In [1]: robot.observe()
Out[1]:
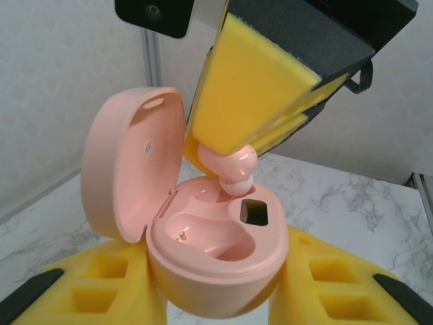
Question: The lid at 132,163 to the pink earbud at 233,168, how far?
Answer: roughly 3.2 cm

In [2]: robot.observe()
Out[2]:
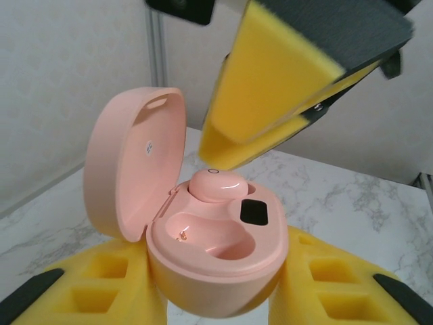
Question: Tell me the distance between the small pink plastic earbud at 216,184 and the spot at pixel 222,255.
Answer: It's about 2.6 cm.

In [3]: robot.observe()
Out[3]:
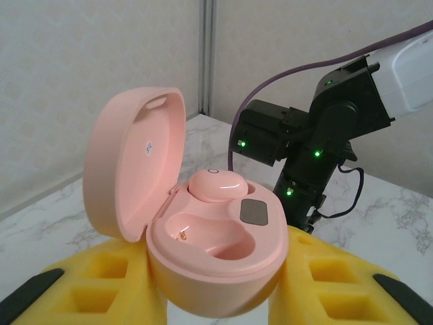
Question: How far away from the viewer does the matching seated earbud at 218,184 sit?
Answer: About 9.9 cm.

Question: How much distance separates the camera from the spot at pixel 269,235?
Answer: Roughly 7.8 cm.

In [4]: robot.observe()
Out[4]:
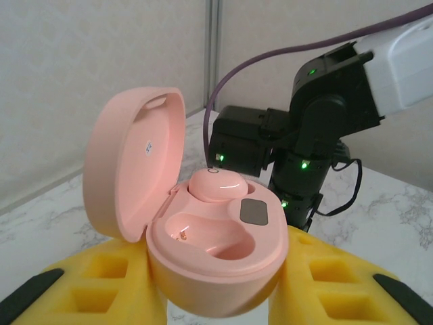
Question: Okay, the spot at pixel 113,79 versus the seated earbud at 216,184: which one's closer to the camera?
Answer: The seated earbud at 216,184 sits closer.

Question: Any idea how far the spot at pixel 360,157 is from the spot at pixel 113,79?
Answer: Somewhere around 63.7 cm.

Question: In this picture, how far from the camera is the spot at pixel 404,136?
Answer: Somewhere near 61.0 cm.

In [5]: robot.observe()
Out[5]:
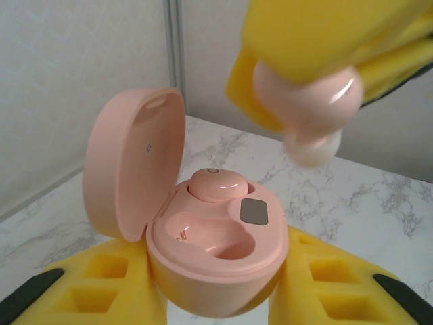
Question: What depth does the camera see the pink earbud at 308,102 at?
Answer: The camera is 4.5 cm from the pink earbud at 308,102.

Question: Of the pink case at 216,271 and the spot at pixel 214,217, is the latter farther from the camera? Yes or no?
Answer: yes

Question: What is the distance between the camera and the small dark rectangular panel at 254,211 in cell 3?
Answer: Estimated at 8.9 cm.

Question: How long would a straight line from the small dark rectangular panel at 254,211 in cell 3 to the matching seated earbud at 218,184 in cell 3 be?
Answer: My estimate is 1.8 cm.

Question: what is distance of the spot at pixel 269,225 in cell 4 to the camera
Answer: It's 7.7 cm away.

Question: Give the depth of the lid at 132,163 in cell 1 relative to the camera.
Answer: The depth is 8.0 cm.

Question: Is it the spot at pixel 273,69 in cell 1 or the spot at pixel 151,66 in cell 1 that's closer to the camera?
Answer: The spot at pixel 273,69 in cell 1, it seems.

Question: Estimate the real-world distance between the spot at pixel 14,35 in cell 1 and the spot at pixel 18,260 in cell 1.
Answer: ~36.7 cm

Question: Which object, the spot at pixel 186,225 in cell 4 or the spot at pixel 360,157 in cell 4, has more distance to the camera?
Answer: Looks like the spot at pixel 360,157 in cell 4.

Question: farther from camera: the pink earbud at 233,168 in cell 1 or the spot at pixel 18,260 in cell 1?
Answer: The spot at pixel 18,260 in cell 1, it's more distant.

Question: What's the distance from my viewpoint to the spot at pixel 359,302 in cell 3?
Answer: Depth: 6.2 cm.

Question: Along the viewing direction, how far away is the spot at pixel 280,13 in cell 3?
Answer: Looks like 63.8 cm.

